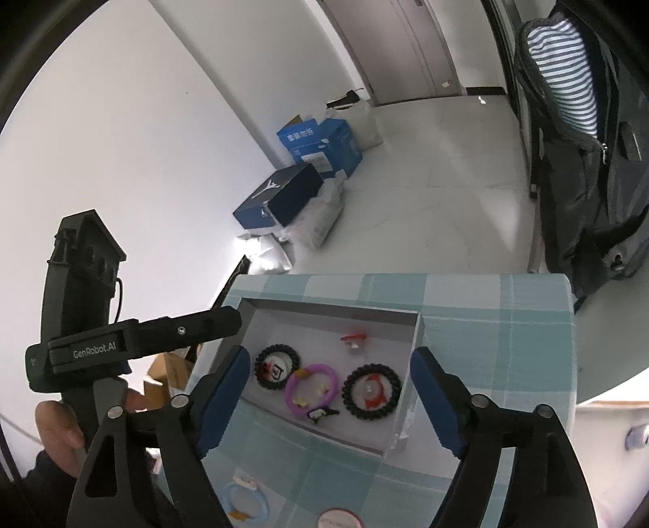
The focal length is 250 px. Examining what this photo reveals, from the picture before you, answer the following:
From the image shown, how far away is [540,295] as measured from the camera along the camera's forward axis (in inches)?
6.64

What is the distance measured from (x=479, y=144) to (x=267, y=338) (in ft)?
4.462

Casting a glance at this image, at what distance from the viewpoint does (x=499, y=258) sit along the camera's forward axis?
2.125 feet

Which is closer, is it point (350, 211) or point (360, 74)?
point (350, 211)

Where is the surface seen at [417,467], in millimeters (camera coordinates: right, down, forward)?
(67, 144, 147)

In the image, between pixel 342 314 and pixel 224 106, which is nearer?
pixel 342 314

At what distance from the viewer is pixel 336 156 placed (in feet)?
3.827

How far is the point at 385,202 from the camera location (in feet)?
3.362

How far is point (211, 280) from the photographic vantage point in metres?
1.015

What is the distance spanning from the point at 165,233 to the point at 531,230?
1.341 meters

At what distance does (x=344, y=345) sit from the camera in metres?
0.236

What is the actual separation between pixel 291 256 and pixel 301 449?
36.68 inches

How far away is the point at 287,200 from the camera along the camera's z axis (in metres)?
0.955

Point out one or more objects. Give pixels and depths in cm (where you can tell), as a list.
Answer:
- black backpack (587, 162)
- light blue ring (245, 502)
- grey open box (401, 430): 13.9 cm
- teal checked tablecloth (486, 325): 18.4 cm

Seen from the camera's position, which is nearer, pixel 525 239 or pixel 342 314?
pixel 342 314

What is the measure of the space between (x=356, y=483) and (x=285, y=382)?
0.121 m

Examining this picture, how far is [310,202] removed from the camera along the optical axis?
3.387ft

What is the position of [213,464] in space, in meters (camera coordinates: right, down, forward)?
(-0.140, 0.218, 0.214)
